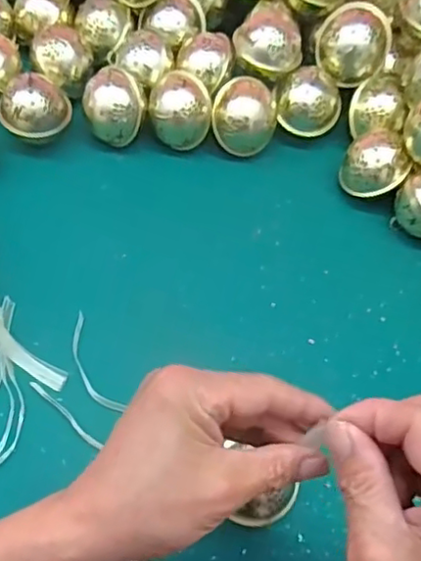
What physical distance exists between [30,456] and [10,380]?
6.2 cm

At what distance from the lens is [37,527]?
28.0 cm

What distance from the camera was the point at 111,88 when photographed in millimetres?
602

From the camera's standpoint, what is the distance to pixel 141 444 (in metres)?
0.28

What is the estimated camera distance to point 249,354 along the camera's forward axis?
518mm

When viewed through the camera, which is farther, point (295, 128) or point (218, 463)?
point (295, 128)

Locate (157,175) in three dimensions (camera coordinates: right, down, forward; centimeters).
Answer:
(-5.2, -9.1, 61.9)

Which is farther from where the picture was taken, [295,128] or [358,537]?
[295,128]

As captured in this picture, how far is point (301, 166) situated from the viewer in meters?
0.65

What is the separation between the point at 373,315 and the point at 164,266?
0.18 metres

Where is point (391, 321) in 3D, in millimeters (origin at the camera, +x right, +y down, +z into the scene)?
(153, 39, 562)

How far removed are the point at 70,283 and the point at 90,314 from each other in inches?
1.42

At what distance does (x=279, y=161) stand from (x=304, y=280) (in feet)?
0.44

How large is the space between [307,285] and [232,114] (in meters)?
0.17

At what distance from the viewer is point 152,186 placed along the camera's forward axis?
61.1cm

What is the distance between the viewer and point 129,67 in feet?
2.10

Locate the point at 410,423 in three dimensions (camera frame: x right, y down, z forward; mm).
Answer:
(87, 63, 276)

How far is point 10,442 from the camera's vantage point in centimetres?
44.6

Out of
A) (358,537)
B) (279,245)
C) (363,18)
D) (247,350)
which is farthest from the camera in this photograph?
(363,18)

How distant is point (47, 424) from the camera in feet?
1.51

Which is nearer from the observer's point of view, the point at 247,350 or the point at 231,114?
the point at 247,350

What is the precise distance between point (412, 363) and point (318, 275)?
111mm

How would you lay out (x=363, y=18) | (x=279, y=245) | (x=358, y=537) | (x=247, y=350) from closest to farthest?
(x=358, y=537) < (x=247, y=350) < (x=279, y=245) < (x=363, y=18)
